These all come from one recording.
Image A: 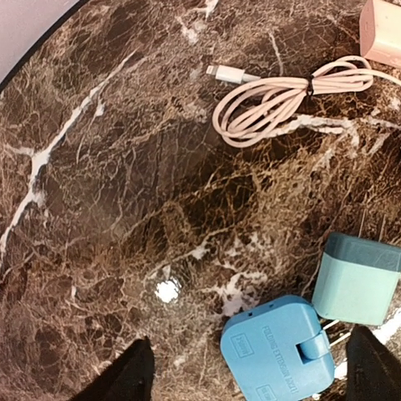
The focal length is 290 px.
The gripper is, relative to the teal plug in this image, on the left.
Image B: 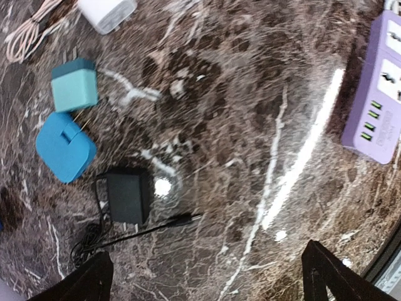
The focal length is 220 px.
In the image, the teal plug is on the left.
